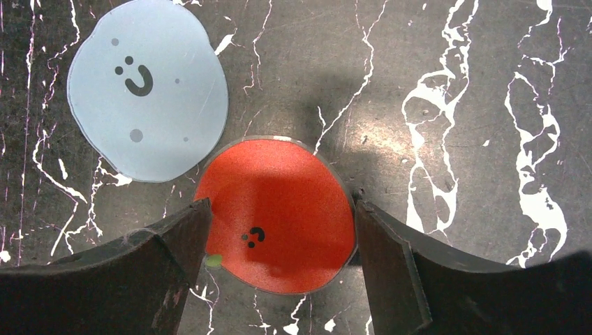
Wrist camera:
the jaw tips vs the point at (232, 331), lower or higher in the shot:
higher
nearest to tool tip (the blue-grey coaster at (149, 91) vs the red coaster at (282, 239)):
the red coaster
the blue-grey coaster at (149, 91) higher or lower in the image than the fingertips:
higher
